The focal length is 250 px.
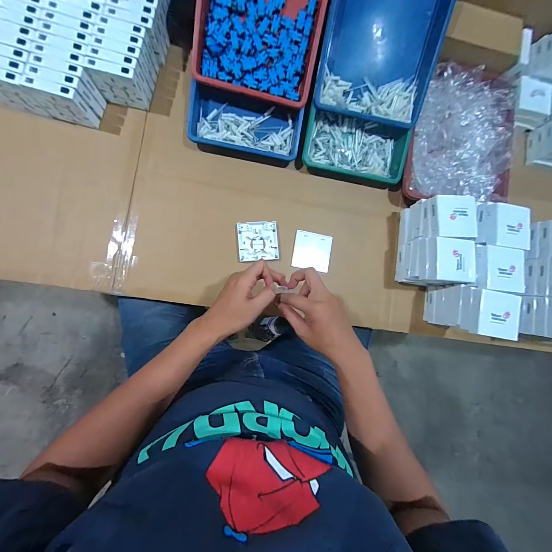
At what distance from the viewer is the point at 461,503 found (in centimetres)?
148.3

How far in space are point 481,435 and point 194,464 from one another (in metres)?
1.897

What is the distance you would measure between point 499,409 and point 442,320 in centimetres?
146.3

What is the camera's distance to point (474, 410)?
146.3 centimetres

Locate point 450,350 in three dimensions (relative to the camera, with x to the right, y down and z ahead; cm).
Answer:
(103.7, 44.2, 146.4)

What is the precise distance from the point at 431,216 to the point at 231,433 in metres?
0.526

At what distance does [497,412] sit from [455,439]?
0.288m

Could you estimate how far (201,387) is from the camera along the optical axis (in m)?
0.409

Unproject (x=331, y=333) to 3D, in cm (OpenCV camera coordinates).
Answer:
(8.2, 8.4, 36.4)

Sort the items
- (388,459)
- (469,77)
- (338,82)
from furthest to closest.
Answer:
(469,77) → (338,82) → (388,459)

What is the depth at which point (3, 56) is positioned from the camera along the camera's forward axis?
43.2 centimetres

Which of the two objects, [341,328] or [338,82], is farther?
[338,82]

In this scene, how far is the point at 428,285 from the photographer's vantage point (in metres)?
0.590

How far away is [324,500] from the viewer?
9.00 inches

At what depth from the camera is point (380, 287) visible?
0.600 m

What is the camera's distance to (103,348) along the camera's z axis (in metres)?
1.180

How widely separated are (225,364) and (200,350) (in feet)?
0.453

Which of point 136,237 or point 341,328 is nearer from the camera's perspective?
point 341,328

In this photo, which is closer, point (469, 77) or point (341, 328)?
point (341, 328)

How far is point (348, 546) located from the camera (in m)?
0.196

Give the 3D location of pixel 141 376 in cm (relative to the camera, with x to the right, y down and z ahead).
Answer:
(-19.3, 14.5, 35.5)

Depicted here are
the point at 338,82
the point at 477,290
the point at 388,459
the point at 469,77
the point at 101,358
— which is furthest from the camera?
the point at 101,358

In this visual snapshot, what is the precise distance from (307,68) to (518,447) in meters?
2.072
